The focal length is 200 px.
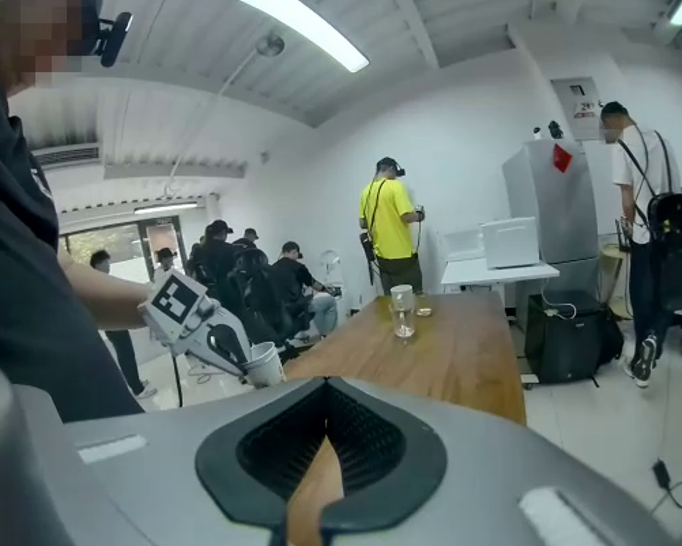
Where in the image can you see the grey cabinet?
[549,194]

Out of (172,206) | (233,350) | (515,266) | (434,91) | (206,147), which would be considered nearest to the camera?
(233,350)

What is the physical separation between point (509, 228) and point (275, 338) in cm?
171.2

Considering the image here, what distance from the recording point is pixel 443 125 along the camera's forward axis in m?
1.696

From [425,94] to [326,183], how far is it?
1.558 m

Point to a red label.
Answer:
(562, 158)

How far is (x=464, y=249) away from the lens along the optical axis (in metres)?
1.423

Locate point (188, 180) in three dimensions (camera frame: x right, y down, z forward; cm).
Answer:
(-281.0, -173.4, 306.5)

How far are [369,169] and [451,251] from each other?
1.356m

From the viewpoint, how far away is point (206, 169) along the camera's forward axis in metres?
2.852

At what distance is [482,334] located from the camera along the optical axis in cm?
52.4

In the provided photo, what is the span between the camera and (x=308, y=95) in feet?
6.591

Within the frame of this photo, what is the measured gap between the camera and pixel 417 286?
179.9 cm

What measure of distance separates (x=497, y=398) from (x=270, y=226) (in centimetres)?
347.8

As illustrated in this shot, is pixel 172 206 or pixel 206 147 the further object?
pixel 172 206

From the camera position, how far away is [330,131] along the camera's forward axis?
2.347 meters

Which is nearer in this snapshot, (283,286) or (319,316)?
(283,286)

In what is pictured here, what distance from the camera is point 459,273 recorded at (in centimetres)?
115.6

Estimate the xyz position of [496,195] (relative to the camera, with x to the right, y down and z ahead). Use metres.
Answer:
(1.450, -0.715, 1.613)
